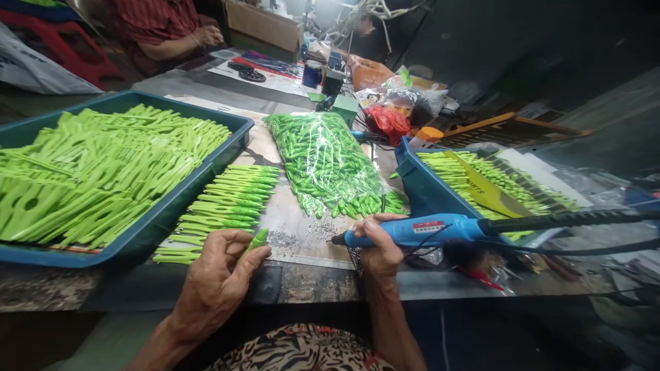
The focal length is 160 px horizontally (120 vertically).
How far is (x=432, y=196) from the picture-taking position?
0.334m

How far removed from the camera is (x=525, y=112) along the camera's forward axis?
10.080 feet

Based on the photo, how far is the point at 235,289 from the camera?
14.3 cm

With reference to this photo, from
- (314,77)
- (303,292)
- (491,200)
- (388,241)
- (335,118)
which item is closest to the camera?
(388,241)

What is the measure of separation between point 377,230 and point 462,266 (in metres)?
0.329

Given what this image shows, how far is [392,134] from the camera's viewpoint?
0.750 meters

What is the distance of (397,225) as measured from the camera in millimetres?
192

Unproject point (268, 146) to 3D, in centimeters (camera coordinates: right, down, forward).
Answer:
(-16.7, -15.3, 47.4)

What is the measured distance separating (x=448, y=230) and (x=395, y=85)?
0.977 metres

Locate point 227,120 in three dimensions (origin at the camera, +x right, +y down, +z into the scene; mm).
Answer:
(-259, -229, 428)

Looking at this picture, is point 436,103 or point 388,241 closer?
point 388,241

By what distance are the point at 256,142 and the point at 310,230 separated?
1.197ft

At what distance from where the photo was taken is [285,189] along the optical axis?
0.385 meters

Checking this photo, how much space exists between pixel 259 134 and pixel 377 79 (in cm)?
145.4

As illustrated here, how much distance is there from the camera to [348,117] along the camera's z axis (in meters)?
0.596

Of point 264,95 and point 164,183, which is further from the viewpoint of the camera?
point 264,95

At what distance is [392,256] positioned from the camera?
7.00 inches

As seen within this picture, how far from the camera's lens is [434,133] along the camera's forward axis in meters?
0.508

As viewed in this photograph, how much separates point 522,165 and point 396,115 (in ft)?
1.608

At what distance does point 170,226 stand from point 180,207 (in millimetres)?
42

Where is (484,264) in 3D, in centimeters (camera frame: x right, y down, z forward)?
(33.1, 21.6, 33.7)

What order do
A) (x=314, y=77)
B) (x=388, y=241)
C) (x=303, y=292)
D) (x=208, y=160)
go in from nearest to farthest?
(x=388, y=241) < (x=303, y=292) < (x=208, y=160) < (x=314, y=77)

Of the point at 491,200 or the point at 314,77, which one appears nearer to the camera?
the point at 491,200
